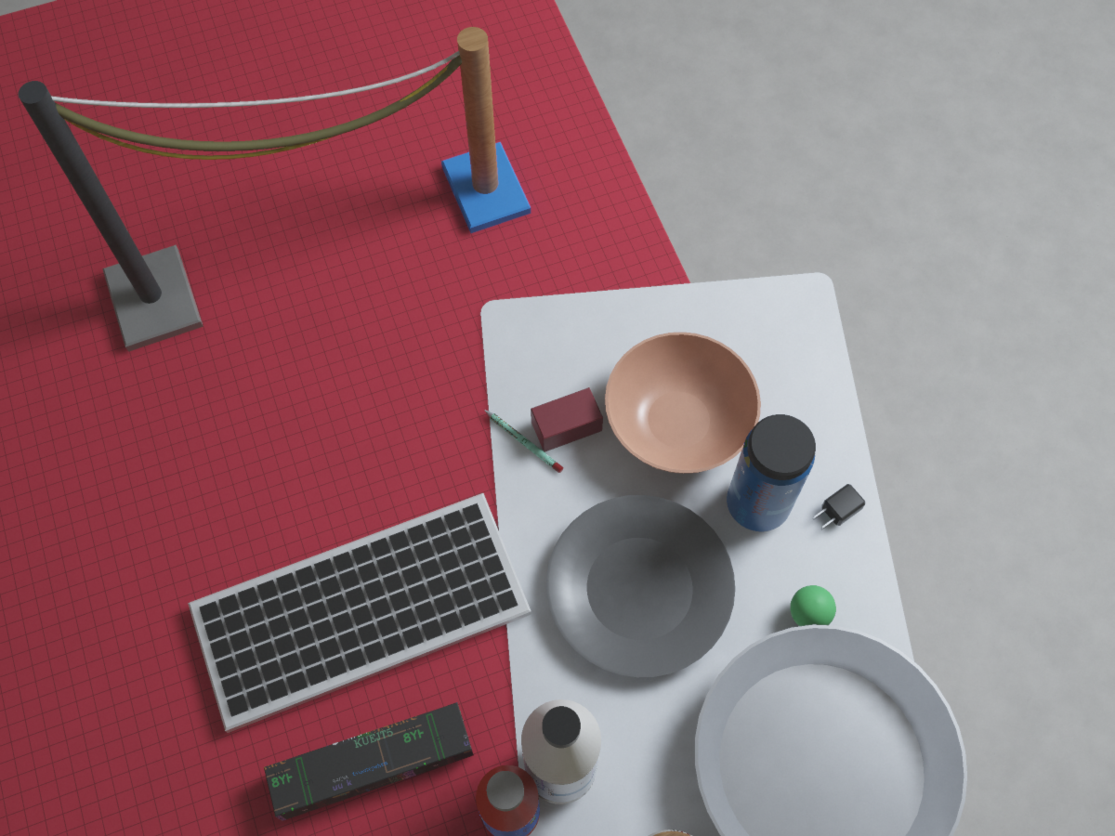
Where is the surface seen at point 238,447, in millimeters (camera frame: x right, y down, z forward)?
(-325, 30, 1297)

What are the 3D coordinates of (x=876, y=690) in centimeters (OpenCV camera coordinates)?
(29.8, 25.5, 118.9)

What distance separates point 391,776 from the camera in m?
1.131

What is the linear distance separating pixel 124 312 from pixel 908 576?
1346 mm

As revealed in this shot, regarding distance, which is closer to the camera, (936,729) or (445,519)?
(936,729)

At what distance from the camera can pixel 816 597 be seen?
3.890 feet

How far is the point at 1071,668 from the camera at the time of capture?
2049 millimetres

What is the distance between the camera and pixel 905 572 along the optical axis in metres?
2.115

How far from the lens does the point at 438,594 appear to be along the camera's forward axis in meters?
1.215

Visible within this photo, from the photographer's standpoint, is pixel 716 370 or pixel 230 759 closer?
pixel 230 759

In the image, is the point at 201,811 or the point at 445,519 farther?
the point at 445,519

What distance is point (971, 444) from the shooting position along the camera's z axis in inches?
87.01

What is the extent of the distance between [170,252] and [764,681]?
767 mm

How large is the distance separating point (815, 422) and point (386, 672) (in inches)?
19.62

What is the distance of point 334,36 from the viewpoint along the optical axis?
59.62 inches

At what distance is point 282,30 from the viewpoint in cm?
151.8

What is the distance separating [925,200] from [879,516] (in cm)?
131.8
